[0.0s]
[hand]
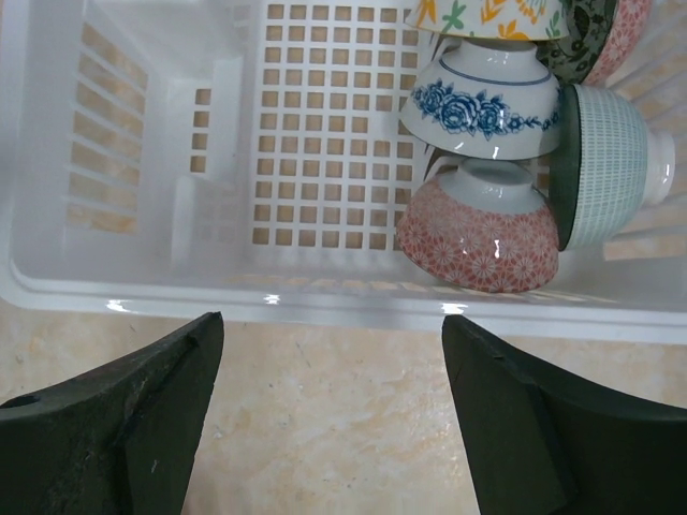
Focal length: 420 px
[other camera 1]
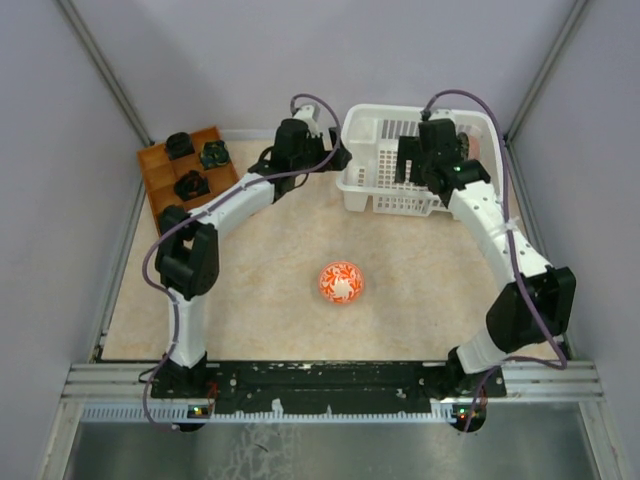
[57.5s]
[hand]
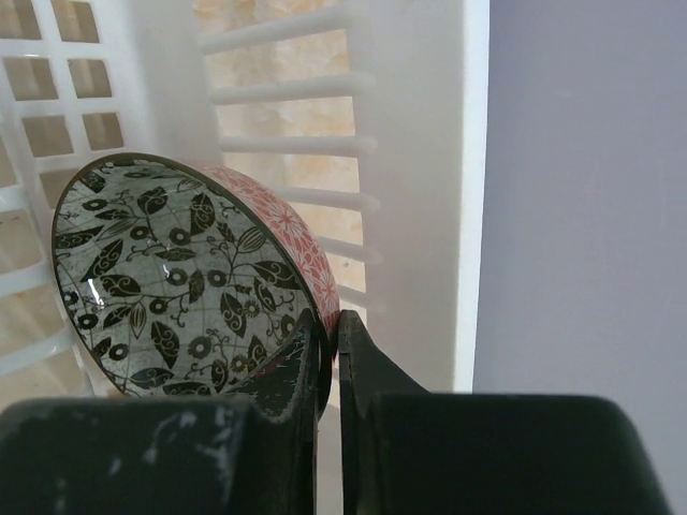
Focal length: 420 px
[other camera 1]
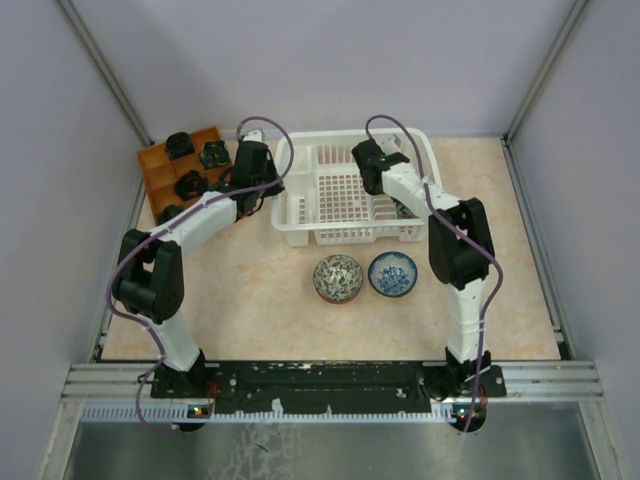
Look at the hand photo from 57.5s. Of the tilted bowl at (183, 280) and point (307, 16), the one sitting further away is the tilted bowl at (183, 280).
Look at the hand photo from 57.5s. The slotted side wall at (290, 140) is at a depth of 16 centimetres.
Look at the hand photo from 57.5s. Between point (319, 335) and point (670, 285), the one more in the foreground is point (319, 335).
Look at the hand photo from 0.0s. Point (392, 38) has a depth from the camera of 36 centimetres.
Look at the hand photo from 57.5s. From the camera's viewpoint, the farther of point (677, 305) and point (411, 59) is point (677, 305).
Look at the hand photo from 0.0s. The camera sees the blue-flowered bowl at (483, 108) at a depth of 26 centimetres.
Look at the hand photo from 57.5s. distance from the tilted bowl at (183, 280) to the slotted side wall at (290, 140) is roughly 7 centimetres
